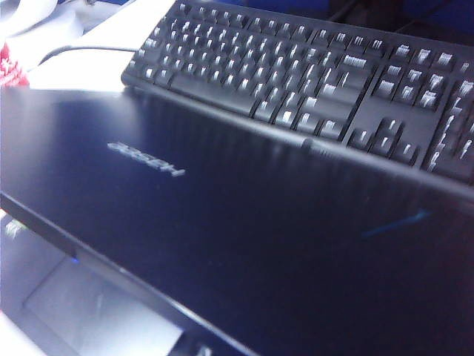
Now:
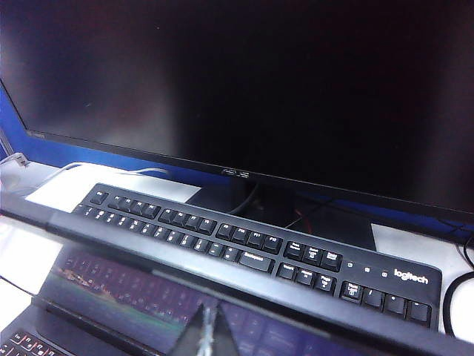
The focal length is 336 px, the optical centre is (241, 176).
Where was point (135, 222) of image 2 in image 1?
[224, 31]
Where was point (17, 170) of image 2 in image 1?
[84, 8]
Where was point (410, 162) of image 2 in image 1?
out of view
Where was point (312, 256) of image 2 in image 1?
[422, 56]
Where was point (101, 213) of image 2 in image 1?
[187, 24]
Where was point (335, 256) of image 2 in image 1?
[449, 56]
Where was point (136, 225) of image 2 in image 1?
[225, 33]
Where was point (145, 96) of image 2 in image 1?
out of view
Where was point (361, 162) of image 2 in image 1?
out of view
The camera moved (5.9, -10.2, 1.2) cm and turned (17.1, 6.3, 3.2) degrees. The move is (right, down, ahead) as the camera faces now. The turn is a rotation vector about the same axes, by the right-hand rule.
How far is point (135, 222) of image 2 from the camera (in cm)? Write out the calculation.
Same point in image 1: (224, 31)
Lens distortion: small
Without the rotation = (224, 31) rotated by (-17.1, -6.3, -3.2) degrees = (184, 140)
Disparity in y = 140 − 222 = -82 px
Pixels from centre = 140 − 176 = -36 px
Depth = (focal length × move down − pixels from centre × move ahead) ÷ disparity = (336 × (-10.2) − (-36) × 1.2) ÷ (-82) = (-3427.2 − (-43.2)) ÷ (-82) = -3384 ÷ (-82) = 41.3 cm
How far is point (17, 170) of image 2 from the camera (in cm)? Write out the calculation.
Same point in image 1: (84, 8)
Lens distortion: small
Without the rotation = (84, 8) rotated by (-17.1, -6.3, -3.2) degrees = (48, 123)
Disparity in y = 123 − 170 = -47 px
Pixels from centre = 123 − 176 = -53 px
Depth = (focal length × move down − pixels from centre × move ahead) ÷ disparity = (336 × (-10.2) − (-53) × 1.2) ÷ (-47) = (-3427.2 − (-63.6)) ÷ (-47) = -3363.6 ÷ (-47) = 71.6 cm
